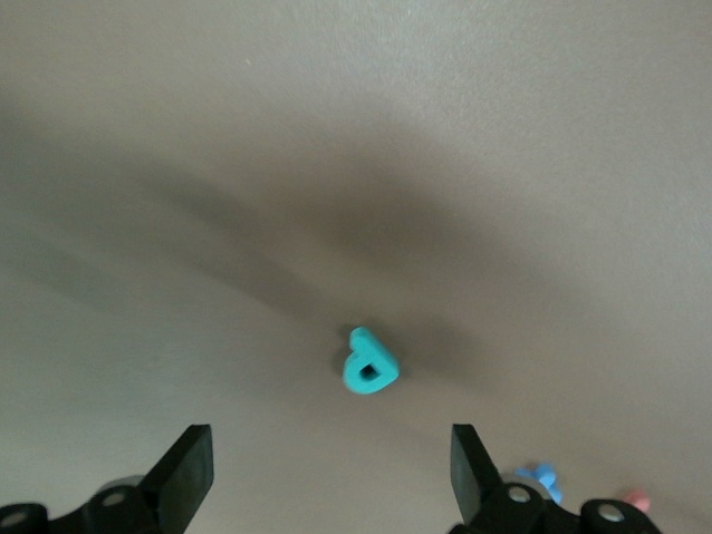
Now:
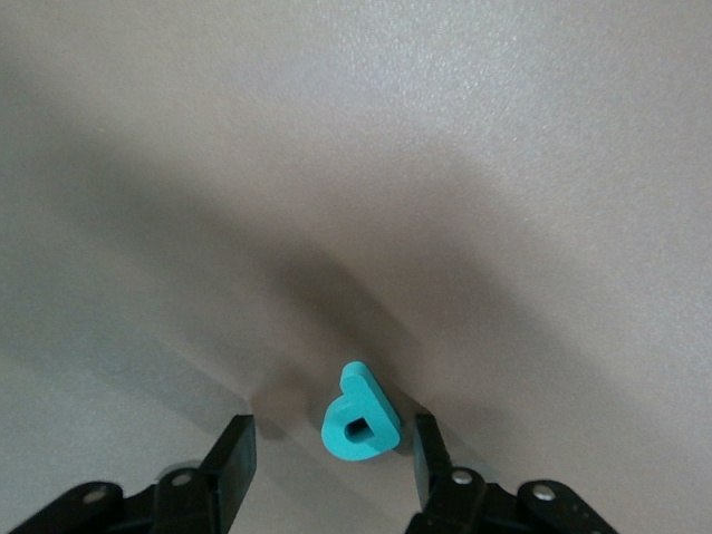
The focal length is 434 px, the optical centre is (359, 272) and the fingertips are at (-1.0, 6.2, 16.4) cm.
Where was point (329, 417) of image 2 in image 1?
[346, 368]
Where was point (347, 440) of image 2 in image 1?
[361, 381]
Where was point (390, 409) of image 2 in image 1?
[390, 356]
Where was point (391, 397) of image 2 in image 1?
[389, 345]
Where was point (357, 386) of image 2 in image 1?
[363, 344]
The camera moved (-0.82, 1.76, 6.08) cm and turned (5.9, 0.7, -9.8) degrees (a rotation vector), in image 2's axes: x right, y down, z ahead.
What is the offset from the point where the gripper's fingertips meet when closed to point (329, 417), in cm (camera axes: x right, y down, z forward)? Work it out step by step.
Match in image 1: (346, 368)
Lens distortion: small
With the camera's turn undone = (346, 368) rotated by (-5.9, -0.7, 9.8) degrees = (320, 412)
Disparity in x = 320 − 329 = -9 px, too small to triangulate
Estimated depth ≈ 14.4 cm
Right of the camera = (x − centre x) × depth / focal length = (329 − 359) × 14.4 / 434 = -1.0 cm
Down from the camera = (y − centre y) × depth / focal length = (417 − 272) × 14.4 / 434 = 4.8 cm
Offset = (right, down, depth) − fingertips = (-1.0, 4.8, 14.4) − (-1.0, 6.2, 16.4) = (0.0, -1.4, -2.0) cm
Between the fingers? maybe
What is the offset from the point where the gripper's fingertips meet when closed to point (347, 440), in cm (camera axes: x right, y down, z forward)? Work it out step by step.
Match in image 1: (361, 381)
Lens distortion: small
With the camera's turn undone = (361, 381) rotated by (-5.9, -0.7, 9.8) degrees = (333, 428)
Disparity in x = 333 − 347 = -14 px
Pixels from centre = 333 − 359 = -26 px
Depth = (focal length × move right − pixels from centre × move ahead) / disparity = (434 × (-0.82) − (-26) × 6.08) / (-14) = (-355.88 − (-158.08)) / (-14) = -197.8 / (-14) = 14.1 cm
Right of the camera = (x − centre x) × depth / focal length = (347 − 359) × 14.1 / 434 = -0.4 cm
Down from the camera = (y − centre y) × depth / focal length = (440 − 272) × 14.1 / 434 = 5.5 cm
Offset = (right, down, depth) − fingertips = (-0.4, 5.5, 14.1) − (-1.0, 6.2, 16.4) = (0.6, -0.7, -2.3) cm
Between the fingers? yes
